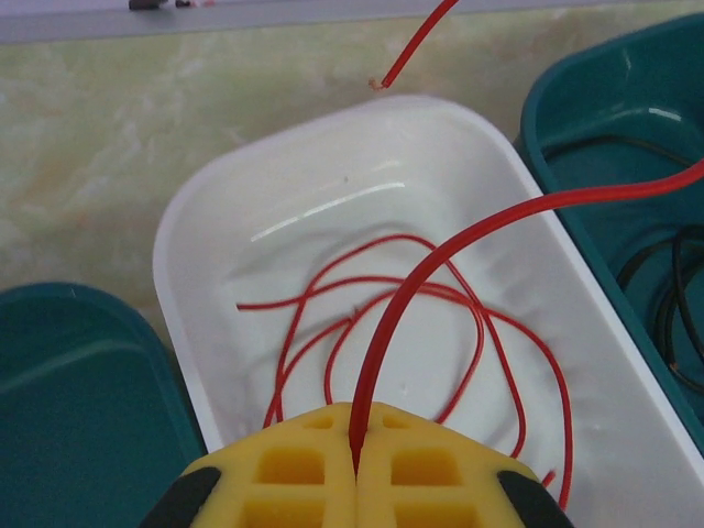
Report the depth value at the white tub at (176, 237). 0.178 m
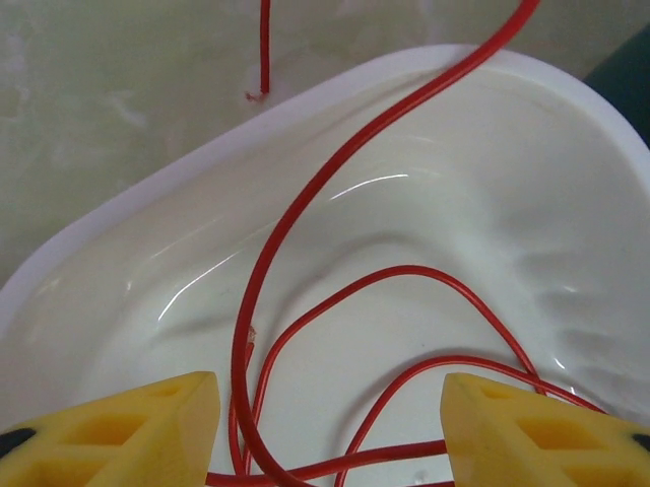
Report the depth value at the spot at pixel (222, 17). 0.150 m
